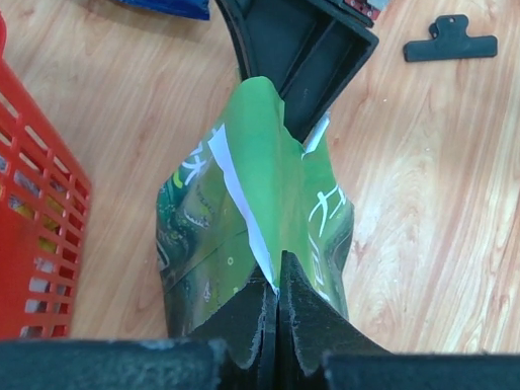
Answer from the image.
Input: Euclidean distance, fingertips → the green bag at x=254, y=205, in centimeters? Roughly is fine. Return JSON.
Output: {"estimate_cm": 3}
